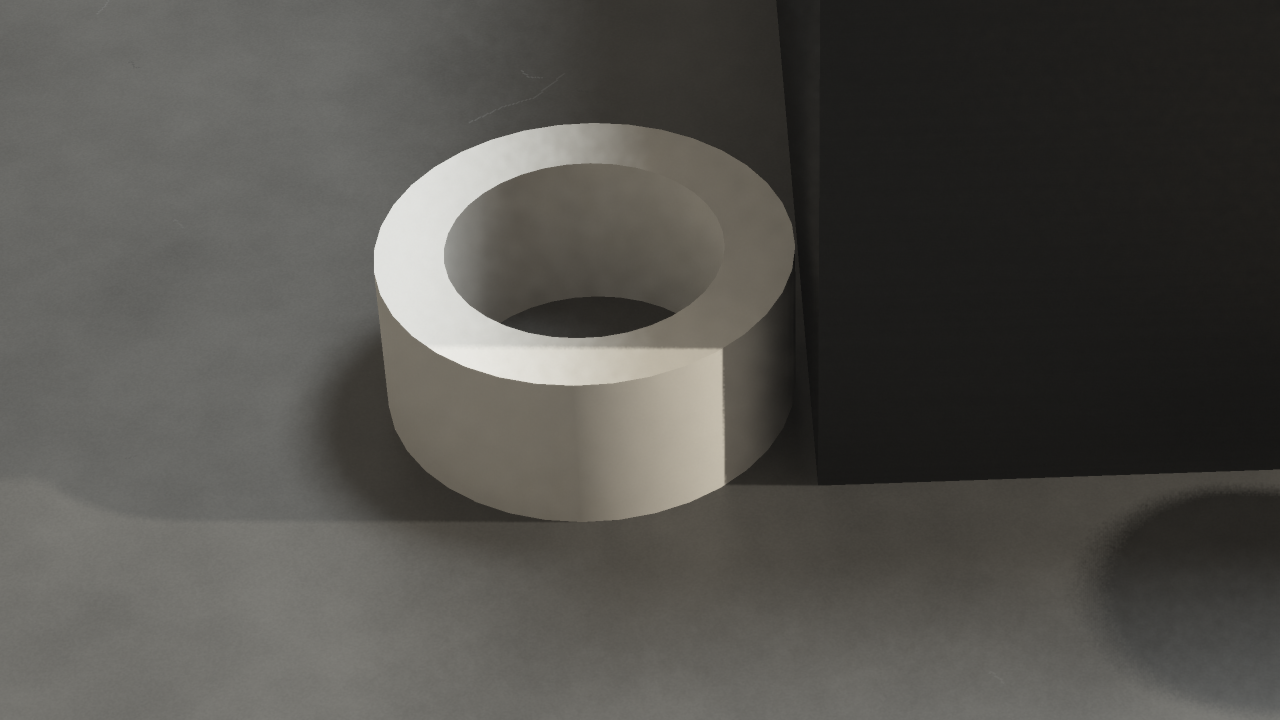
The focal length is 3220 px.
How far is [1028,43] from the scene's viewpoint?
0.773 meters

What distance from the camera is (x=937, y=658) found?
0.815 meters

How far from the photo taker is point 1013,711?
2.624ft

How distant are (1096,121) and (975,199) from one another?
0.121 ft

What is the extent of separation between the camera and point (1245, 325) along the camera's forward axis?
831mm

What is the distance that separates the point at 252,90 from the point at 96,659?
0.818 ft

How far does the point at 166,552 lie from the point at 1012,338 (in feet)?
0.755

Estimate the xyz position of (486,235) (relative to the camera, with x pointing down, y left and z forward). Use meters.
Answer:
(-0.035, 0.043, 0.899)

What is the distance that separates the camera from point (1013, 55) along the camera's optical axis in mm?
775

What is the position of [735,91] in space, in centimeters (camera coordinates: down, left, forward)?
(-8.4, -3.0, 100.4)

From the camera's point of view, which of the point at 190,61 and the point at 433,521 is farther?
the point at 190,61

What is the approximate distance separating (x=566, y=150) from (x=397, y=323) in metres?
0.085

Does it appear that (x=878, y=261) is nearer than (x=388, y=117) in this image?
Yes

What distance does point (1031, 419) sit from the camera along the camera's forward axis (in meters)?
0.851

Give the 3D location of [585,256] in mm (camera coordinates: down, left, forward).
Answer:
(-30, 16, 920)

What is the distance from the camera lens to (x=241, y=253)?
950mm

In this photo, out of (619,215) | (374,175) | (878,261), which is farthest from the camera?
(374,175)

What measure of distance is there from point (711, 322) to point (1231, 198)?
13.8 centimetres

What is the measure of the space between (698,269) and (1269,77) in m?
0.188

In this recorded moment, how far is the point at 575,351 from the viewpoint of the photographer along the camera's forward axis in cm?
83.6

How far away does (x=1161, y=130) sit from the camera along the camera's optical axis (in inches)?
31.11

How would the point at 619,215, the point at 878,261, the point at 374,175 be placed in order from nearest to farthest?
the point at 878,261, the point at 619,215, the point at 374,175
